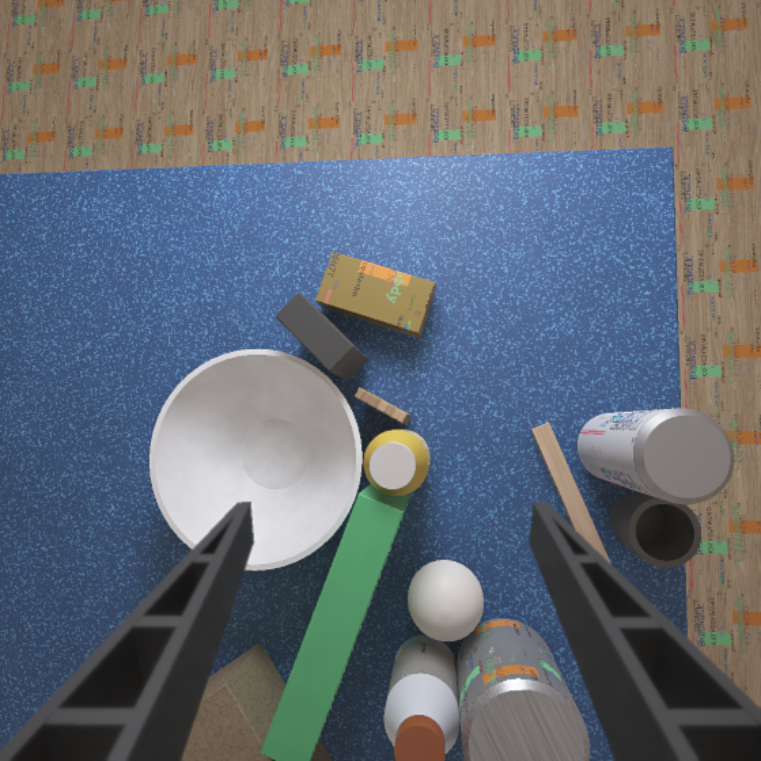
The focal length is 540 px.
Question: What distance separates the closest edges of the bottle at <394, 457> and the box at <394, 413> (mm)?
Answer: roughly 5 mm

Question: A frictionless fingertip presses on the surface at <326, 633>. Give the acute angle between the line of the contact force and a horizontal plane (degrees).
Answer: roughly 90°

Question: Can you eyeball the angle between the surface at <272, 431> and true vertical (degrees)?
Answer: roughly 90°

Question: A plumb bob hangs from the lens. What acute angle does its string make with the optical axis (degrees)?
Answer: roughly 8°

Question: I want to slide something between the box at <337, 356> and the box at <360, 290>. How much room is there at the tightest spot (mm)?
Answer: roughly 5 mm

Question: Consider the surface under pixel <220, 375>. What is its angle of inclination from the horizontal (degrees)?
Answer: roughly 55°

